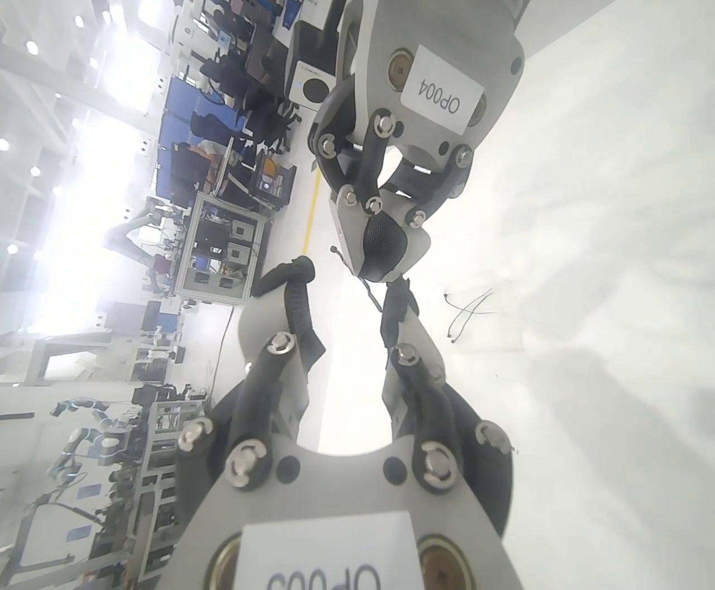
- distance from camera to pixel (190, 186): 2.91 m
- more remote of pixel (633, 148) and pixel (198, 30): pixel (198, 30)
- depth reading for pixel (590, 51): 0.30 m
